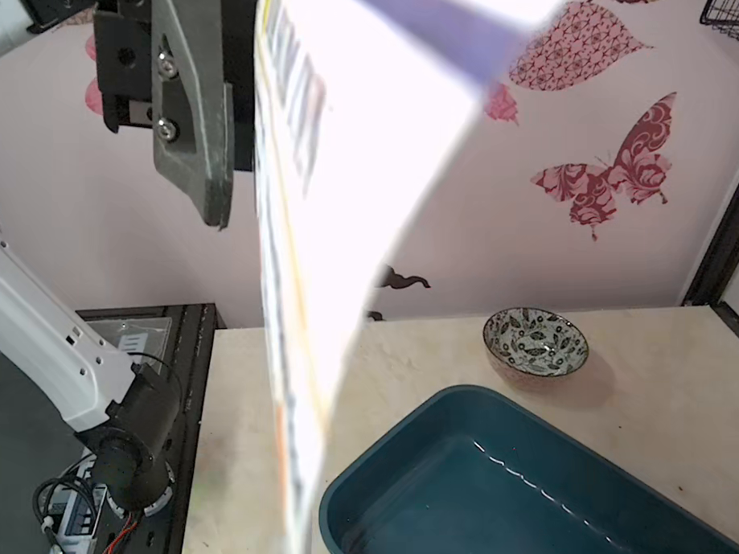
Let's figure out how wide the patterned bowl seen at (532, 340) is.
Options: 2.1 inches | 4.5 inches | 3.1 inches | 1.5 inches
3.1 inches
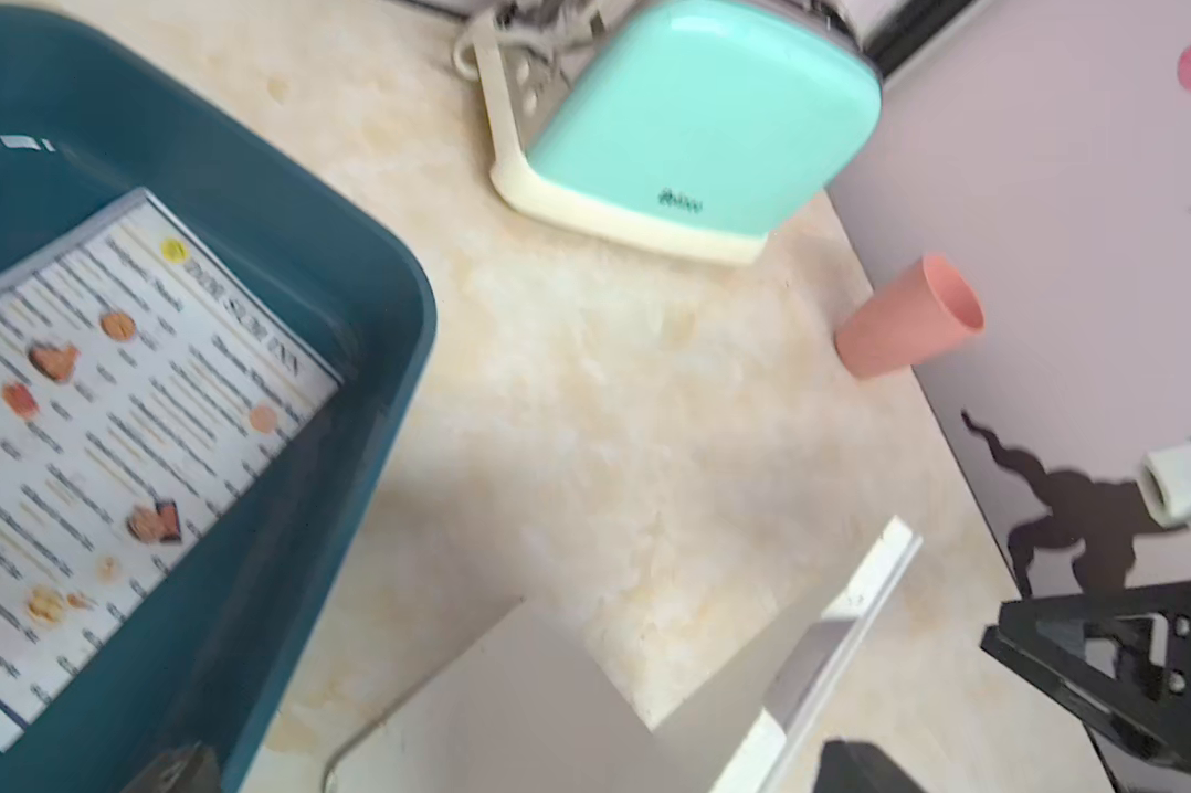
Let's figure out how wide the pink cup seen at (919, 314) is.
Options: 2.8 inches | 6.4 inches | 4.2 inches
2.8 inches
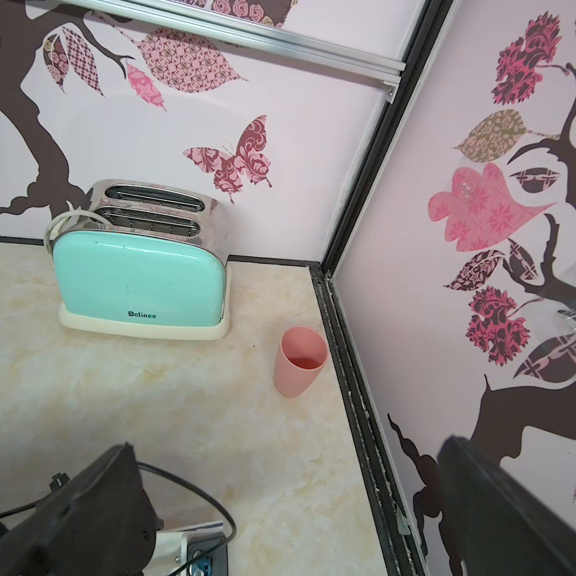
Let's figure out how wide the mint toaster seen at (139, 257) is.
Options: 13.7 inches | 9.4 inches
9.4 inches
